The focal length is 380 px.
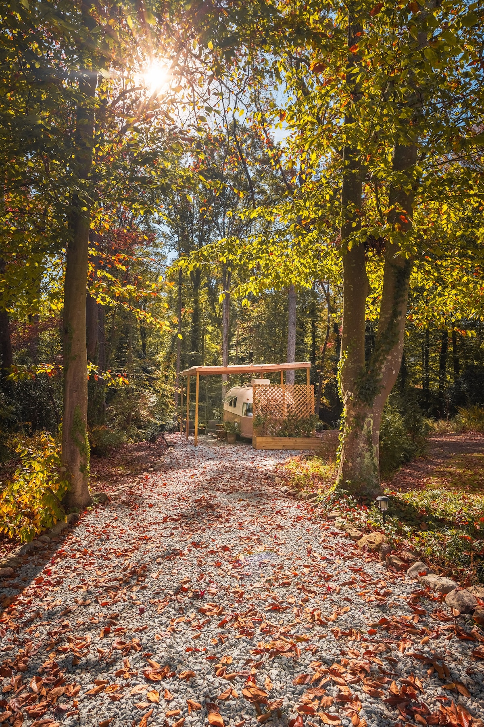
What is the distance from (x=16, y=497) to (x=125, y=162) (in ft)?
14.2

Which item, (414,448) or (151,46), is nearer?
(151,46)

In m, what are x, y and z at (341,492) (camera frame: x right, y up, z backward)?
(1.41, -1.82, -5.32)

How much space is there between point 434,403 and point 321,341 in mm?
7355

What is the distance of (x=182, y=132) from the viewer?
4.68 meters

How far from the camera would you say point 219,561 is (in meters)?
3.81

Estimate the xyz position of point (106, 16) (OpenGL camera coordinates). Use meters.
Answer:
(-1.70, 4.35, -4.71)

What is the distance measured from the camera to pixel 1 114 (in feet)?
11.3

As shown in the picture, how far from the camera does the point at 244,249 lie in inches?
234

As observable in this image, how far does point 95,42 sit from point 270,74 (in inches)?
69.6

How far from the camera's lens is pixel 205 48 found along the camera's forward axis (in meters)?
3.79

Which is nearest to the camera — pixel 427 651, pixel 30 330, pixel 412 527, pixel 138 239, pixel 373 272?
pixel 427 651

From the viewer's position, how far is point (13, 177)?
398cm

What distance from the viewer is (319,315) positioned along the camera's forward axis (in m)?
23.5

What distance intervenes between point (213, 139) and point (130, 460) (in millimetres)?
7570

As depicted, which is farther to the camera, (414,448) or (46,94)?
(414,448)

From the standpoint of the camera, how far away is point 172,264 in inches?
246

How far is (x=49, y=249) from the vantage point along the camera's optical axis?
482cm

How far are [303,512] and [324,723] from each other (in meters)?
3.38

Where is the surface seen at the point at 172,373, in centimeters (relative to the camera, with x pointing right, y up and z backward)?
(-307, -44, -1666)

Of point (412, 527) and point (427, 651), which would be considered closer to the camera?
point (427, 651)

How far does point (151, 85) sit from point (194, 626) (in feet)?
20.3

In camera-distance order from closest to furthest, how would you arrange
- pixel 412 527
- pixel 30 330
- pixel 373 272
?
1. pixel 412 527
2. pixel 373 272
3. pixel 30 330
